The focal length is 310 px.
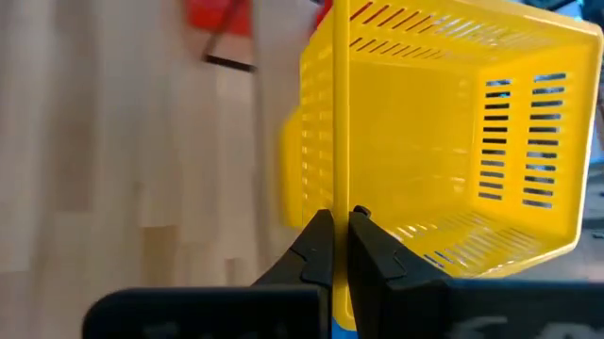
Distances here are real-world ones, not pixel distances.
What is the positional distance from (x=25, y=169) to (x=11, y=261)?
0.267 feet

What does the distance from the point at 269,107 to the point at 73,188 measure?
0.863ft

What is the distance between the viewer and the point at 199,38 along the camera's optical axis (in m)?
0.412

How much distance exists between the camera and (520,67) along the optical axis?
20.6 centimetres

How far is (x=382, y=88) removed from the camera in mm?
197

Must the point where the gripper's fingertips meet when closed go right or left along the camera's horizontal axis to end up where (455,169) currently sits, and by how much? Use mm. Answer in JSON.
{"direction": "right", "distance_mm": 100}

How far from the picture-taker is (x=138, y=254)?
31.9 cm

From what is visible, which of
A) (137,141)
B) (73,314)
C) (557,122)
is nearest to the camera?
(557,122)

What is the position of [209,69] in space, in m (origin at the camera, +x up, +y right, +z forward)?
(0.137, -0.131, 0.411)

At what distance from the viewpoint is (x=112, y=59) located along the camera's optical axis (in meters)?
0.341

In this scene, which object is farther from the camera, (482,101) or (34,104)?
(34,104)

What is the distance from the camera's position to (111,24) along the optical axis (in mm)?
348

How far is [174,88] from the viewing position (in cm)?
37.7

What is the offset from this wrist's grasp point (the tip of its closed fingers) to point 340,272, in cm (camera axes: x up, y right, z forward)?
(-1.4, 0.0, -1.2)

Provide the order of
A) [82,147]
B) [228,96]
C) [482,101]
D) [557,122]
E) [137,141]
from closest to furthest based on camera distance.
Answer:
[557,122], [482,101], [82,147], [137,141], [228,96]

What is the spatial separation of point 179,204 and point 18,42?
0.715ft

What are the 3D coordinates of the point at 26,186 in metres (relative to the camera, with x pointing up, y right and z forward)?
(-0.015, -0.255, 0.276)

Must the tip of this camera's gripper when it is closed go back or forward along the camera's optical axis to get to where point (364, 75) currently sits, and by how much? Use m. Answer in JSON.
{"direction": "forward", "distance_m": 0.082}

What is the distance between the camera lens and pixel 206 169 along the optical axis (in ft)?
1.250

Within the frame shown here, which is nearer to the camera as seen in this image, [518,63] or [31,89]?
[518,63]

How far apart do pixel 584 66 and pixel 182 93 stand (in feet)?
1.248

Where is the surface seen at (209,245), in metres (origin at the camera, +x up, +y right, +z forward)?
(-0.090, -0.117, 0.365)

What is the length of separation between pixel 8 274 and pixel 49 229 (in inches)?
1.71

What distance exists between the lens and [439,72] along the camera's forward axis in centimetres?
21.2

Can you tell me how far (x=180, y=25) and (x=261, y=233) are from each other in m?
0.294

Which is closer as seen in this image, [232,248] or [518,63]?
[518,63]

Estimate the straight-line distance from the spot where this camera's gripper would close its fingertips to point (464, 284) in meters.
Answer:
0.073
